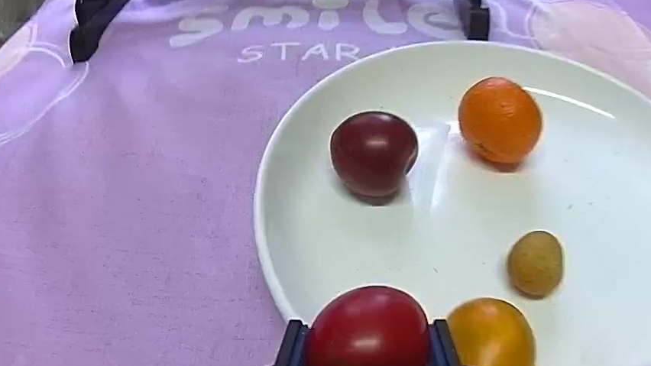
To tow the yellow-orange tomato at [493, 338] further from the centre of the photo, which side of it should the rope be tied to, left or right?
right
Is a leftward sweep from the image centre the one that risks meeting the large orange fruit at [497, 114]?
no
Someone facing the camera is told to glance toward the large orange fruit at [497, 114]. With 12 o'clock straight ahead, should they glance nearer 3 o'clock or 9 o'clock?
9 o'clock
